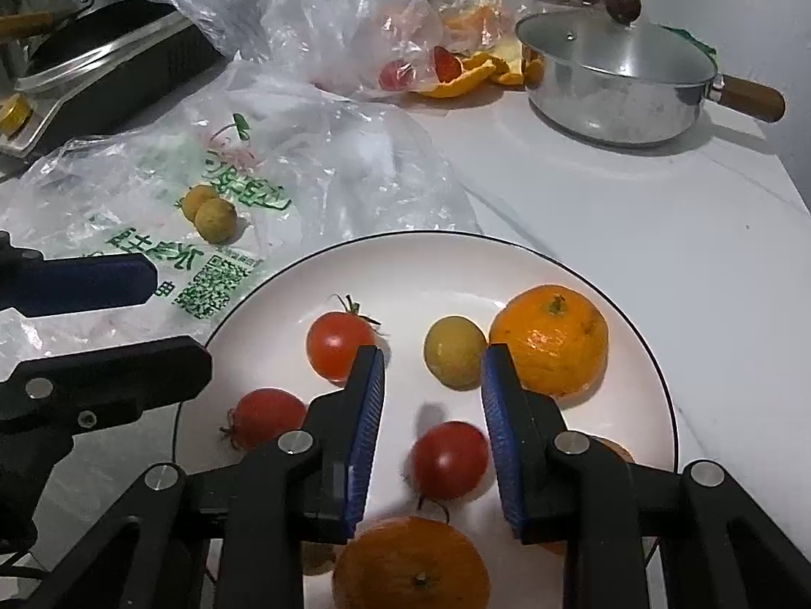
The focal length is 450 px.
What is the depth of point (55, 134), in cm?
28.6
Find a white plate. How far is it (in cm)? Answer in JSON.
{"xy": [416, 269], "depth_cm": 20.1}
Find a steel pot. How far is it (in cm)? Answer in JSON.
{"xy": [619, 88], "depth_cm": 27.3}
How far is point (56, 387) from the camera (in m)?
0.072
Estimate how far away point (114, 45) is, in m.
0.348
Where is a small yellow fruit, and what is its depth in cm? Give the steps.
Pixel: (455, 351)
Opposite edges: (446, 387), (460, 316)
Apparent span = √((460 − 446)² + (387 − 316)²) = 72 px
True span ≈ 2.8 cm
Depth = focal length × true span ÷ apparent span = 450 × 2.8 ÷ 72 = 17.5 cm
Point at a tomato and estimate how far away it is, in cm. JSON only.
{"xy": [450, 459], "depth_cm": 13.0}
